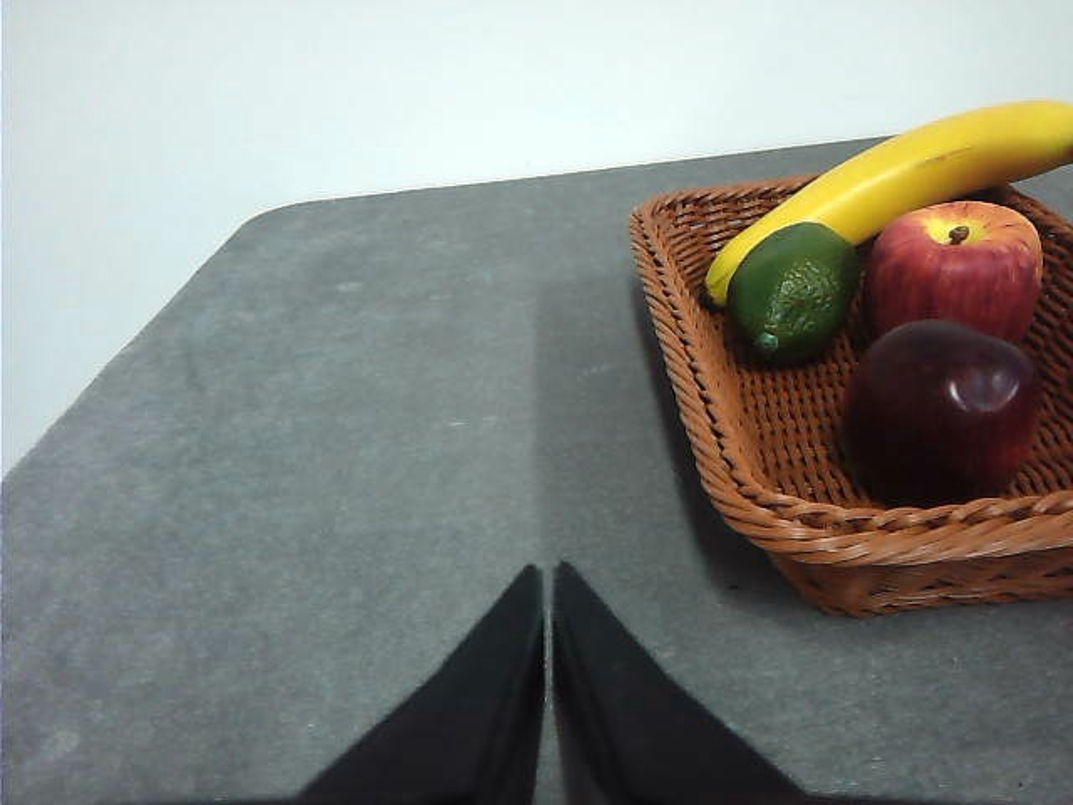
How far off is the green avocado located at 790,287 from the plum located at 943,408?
10.9 cm

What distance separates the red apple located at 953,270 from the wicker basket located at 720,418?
12.9 cm

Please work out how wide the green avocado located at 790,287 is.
5.3 cm

